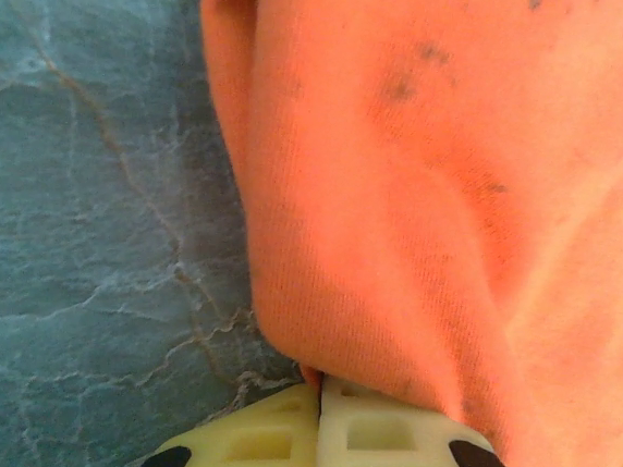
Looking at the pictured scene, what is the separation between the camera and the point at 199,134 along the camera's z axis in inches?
2.77

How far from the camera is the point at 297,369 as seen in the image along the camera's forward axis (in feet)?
0.305

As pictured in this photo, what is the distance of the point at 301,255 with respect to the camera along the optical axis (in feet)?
0.222

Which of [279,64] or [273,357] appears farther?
[273,357]

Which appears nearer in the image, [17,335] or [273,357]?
[17,335]

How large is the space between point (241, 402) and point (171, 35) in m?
0.069

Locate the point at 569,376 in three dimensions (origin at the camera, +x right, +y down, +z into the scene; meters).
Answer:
(0.067, 0.037, 0.109)

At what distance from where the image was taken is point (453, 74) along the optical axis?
80 mm

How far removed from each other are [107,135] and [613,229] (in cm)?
11.3

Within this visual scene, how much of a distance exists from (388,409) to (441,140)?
50 mm

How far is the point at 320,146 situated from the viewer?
0.223 ft

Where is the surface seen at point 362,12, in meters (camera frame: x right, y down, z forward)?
(0.008, -0.036, 0.070)

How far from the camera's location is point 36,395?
0.228ft

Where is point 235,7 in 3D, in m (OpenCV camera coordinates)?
(-0.012, -0.035, 0.065)

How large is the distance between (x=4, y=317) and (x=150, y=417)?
3.1 centimetres

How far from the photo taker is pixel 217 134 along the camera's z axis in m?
0.072

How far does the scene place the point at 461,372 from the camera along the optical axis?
7.6 cm

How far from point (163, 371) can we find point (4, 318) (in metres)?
0.027

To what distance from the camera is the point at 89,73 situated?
0.061 metres
